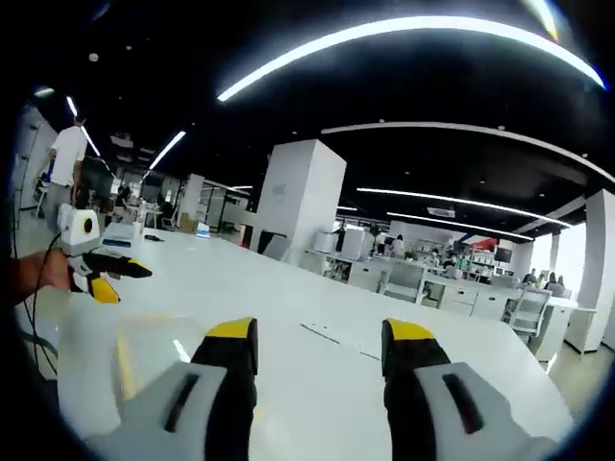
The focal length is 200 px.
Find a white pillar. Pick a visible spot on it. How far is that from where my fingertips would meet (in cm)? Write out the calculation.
Where the fingertips would meet: at (335, 317), depth ≈ 12.8 cm
White pillar: at (302, 187), depth ≈ 317.2 cm
Ahead = object depth − fingertip depth = 317.2 − 12.8 = 304.4 cm
Right of the fingertips ≈ -26.6 cm
Down from the fingertips ≈ -79.8 cm
Distance = √(ahead² + right² + down²) = √(304.4² + (-26.6)² + (-79.8)²) = 315.8 cm
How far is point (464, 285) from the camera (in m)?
1.908
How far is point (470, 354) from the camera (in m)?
0.367
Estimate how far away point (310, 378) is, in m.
0.284
